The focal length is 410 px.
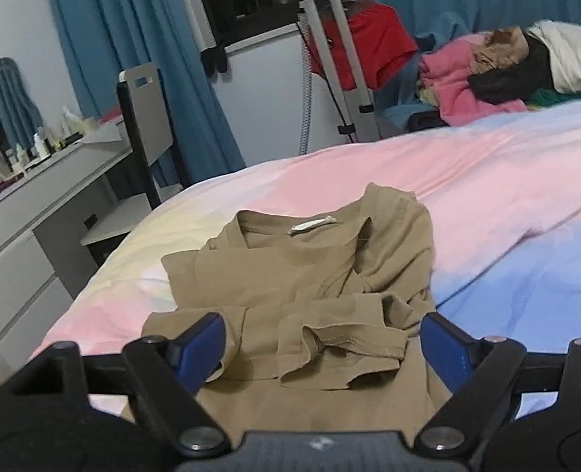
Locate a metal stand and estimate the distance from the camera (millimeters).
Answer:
(353,61), 1212 millimeters

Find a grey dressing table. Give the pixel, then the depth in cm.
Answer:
[23,223], 111.8 cm

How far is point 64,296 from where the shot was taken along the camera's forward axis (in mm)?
1235

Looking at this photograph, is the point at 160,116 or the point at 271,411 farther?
the point at 160,116

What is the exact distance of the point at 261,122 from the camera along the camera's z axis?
177.7cm

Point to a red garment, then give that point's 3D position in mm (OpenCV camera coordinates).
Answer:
(371, 39), at (244, -611, 1158)

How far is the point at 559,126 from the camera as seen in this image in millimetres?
474

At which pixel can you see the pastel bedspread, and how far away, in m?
(565, 188), 0.369 m

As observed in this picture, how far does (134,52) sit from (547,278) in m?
1.872

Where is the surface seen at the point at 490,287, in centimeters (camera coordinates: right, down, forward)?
(17.2, 4.6, 32.5)

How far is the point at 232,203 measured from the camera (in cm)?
61.4

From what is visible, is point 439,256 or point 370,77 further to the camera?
point 370,77

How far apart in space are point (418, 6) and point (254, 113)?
83.6 cm

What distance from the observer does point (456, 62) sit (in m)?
1.190

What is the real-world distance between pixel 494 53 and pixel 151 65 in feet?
4.021

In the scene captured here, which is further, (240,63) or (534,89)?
(240,63)

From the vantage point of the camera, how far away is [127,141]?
5.284 feet

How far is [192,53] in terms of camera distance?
158.8 cm

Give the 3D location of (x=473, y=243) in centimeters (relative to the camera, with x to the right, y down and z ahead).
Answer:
(17.6, 0.8, 36.9)

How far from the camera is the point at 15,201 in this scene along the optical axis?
3.593 feet

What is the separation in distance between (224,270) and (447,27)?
4.348ft
